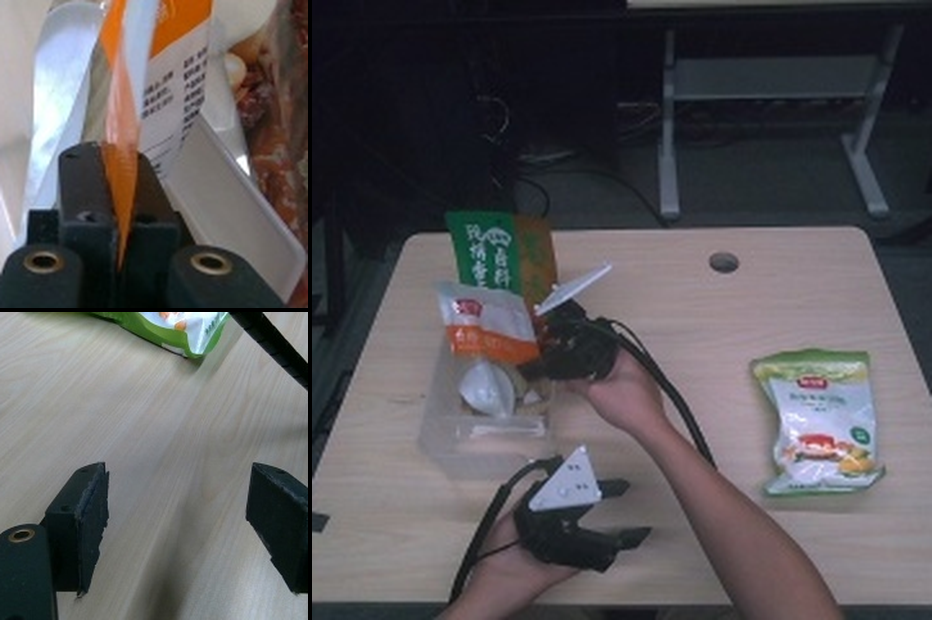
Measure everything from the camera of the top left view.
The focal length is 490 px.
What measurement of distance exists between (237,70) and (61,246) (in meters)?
0.186

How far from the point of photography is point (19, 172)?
0.227 metres

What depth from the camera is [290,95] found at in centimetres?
18.1

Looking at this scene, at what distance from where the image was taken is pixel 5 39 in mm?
195

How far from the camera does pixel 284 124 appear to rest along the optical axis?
0.614ft

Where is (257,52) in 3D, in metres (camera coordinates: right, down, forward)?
(0.045, -0.046, 0.237)

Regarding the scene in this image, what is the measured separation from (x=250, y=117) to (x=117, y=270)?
0.504ft

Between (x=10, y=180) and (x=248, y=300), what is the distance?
0.584 ft

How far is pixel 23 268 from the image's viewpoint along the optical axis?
0.068 metres

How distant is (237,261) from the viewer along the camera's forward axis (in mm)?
75

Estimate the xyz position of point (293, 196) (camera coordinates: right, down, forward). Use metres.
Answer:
(0.045, 0.014, 0.176)

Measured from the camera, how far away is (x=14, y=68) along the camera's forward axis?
0.682ft

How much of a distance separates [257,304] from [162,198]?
27 mm

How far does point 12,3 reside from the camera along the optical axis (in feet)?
0.608

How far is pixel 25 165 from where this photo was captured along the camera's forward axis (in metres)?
0.228

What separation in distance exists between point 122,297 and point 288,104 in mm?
123

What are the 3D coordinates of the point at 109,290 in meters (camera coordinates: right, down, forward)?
(-0.007, 0.022, 0.079)
